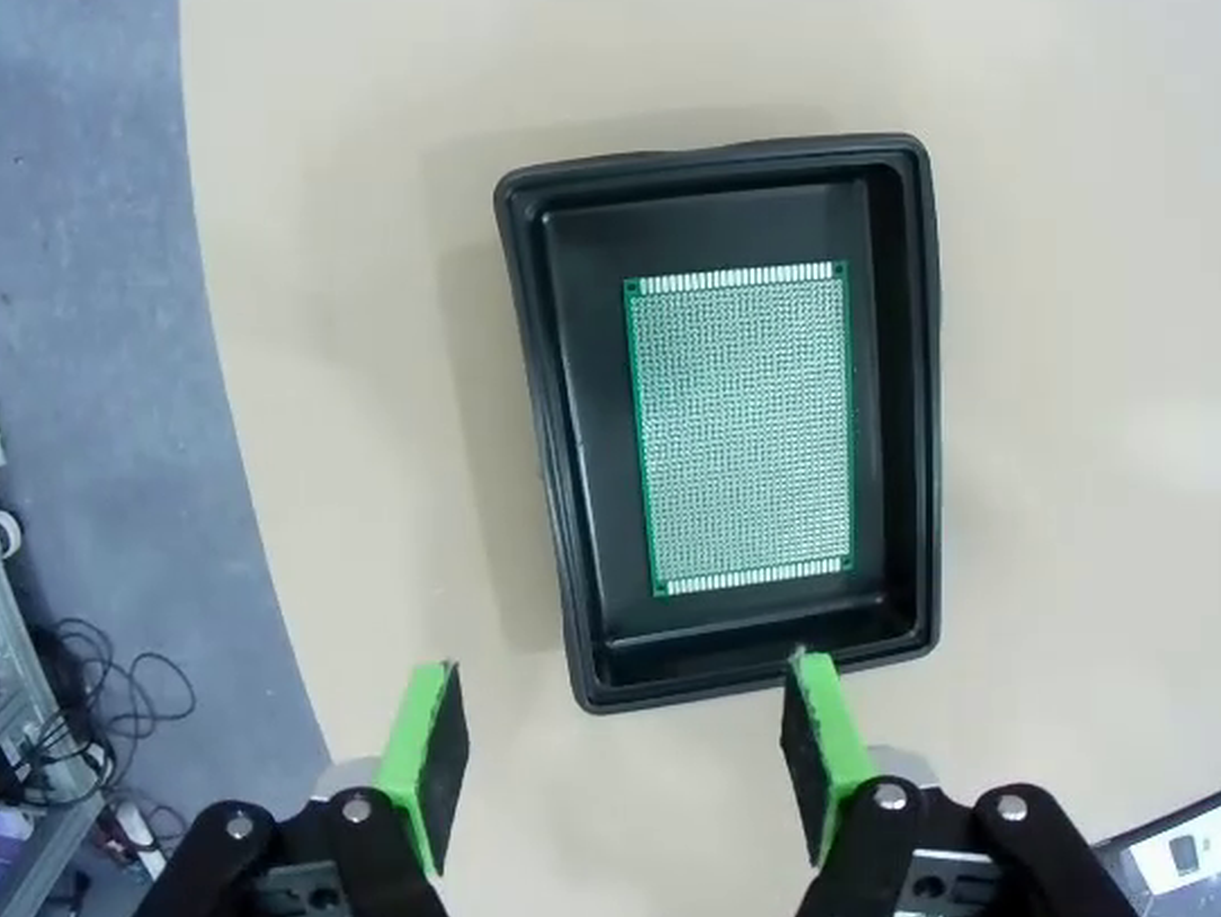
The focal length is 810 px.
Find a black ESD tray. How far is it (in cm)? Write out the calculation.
Pixel: (586, 226)
Endpoints: (539, 444), (937, 382)
Size in the image = sqrt((937 - 539)^2 + (444 - 382)^2) = 403 px
Actual size ≈ 13.3 cm
Depth = focal length * actual size / size in the image = 810 * 13.3 / 403 = 26.7 cm
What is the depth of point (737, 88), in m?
0.256
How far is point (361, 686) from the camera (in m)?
0.311
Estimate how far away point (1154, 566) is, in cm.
32.5
